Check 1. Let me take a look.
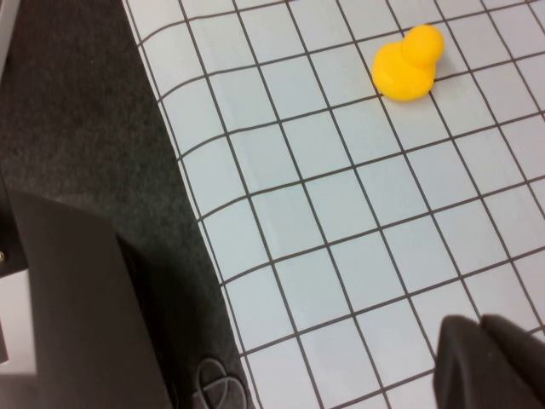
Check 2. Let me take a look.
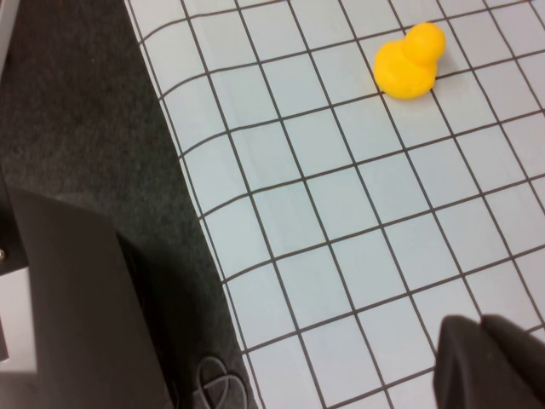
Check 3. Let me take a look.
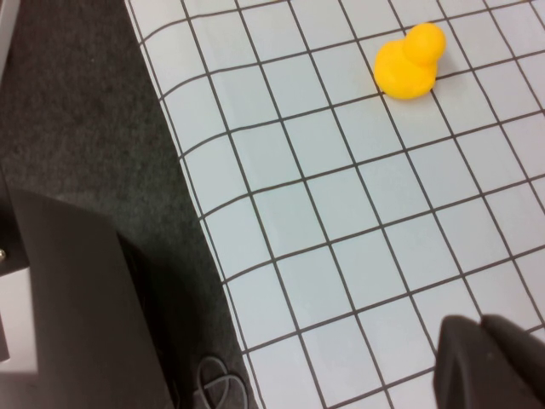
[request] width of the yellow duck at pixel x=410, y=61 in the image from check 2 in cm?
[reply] about 4.5 cm
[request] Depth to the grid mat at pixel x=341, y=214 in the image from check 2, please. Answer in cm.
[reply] about 36.2 cm
